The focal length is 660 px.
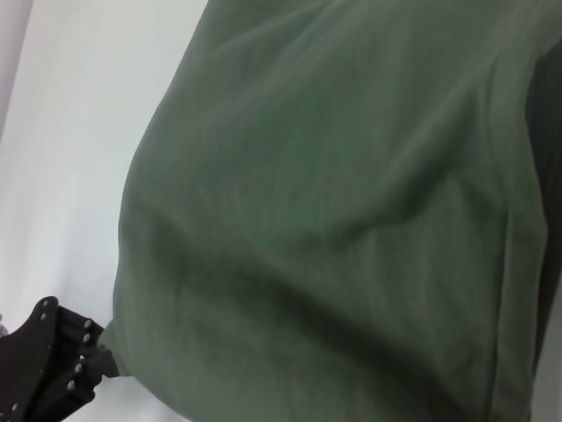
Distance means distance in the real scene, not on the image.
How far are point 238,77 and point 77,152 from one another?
260 millimetres

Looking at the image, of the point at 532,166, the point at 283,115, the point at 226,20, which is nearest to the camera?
the point at 532,166

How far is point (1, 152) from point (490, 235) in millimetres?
636

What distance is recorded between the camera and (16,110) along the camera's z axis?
723 millimetres

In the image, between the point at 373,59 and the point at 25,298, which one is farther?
the point at 25,298

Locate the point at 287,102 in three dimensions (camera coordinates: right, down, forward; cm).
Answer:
(0.3, -5.4, 33.1)

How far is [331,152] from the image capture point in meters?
0.303

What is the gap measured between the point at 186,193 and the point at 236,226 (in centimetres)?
4.6

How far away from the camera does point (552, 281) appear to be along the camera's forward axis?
0.748 ft

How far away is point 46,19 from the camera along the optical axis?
0.697m

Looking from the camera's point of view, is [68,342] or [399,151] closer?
[399,151]

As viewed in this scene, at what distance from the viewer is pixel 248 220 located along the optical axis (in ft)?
1.073

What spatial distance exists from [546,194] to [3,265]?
22.83 inches

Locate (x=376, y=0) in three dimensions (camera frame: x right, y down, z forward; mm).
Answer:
(44, -97, 309)

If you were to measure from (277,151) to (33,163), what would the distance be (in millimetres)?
410

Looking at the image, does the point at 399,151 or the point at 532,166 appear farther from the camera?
the point at 399,151

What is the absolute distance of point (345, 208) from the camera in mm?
283

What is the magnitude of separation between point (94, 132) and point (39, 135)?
0.428ft

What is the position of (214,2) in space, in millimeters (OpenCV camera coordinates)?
(-39, -122, 396)

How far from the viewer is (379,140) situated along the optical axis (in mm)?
283

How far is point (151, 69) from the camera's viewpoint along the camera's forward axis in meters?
0.494

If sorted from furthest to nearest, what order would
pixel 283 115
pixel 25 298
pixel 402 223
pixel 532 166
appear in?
pixel 25 298 > pixel 283 115 > pixel 402 223 > pixel 532 166

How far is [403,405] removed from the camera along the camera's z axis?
0.243 meters
